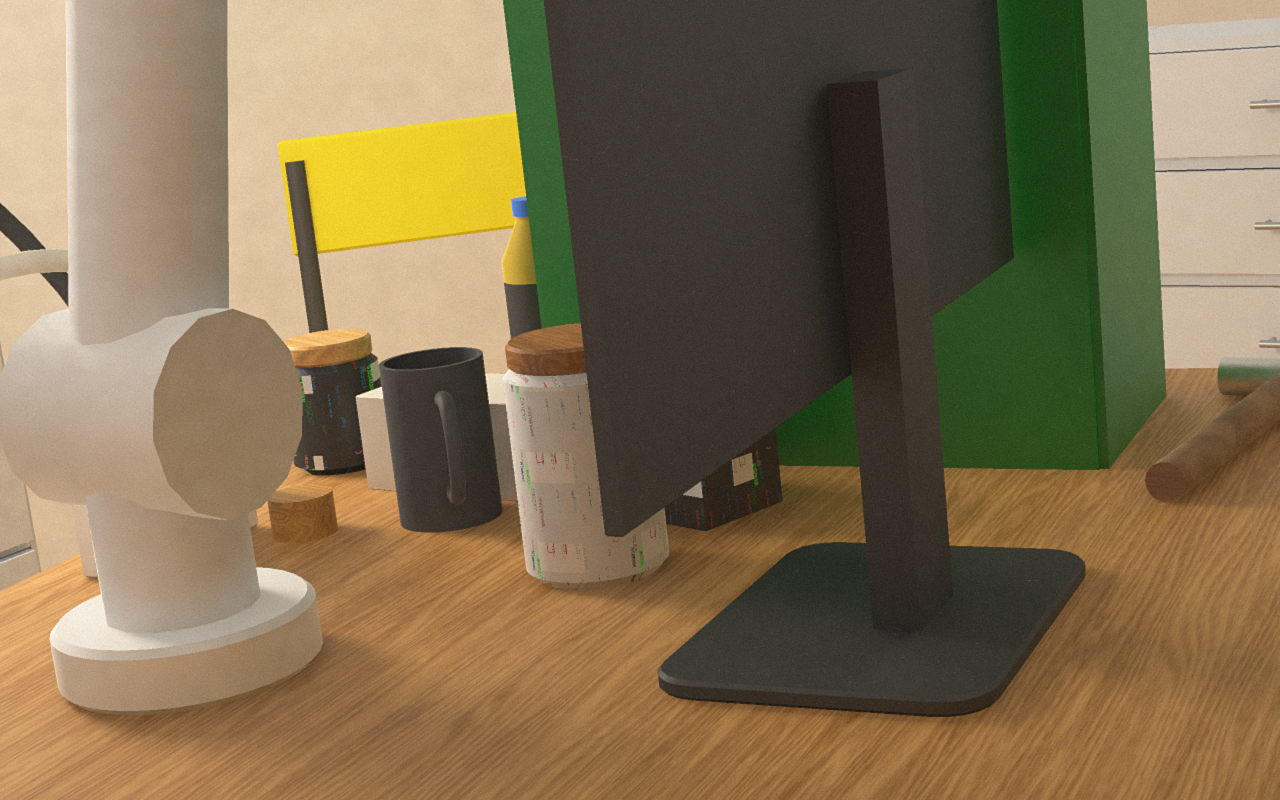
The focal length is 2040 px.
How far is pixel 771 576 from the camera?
1.11 meters

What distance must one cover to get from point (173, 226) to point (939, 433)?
39.9 centimetres

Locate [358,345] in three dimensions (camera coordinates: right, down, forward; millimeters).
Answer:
(-203, -39, 1470)

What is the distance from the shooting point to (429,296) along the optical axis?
4.00 m

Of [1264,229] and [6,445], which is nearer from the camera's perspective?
[6,445]

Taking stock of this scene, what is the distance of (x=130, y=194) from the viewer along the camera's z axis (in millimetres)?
1018

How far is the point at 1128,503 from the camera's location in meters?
1.21

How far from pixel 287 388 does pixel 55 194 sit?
9.621ft

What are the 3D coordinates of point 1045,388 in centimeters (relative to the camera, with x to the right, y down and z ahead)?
(25.5, -0.7, 128.3)

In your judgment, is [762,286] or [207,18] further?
[207,18]

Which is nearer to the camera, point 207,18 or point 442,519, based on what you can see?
point 207,18

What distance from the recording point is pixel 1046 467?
4.251ft

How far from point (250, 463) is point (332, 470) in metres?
0.43

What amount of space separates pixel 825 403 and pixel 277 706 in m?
0.47

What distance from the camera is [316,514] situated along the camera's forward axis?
131.5 cm

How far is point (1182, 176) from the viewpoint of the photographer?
9.531 ft

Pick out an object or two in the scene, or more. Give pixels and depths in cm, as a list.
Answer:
- mug [441, 439]: 129.0 cm
- cylinder [302, 513]: 131.1 cm

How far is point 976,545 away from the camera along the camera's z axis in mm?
1159
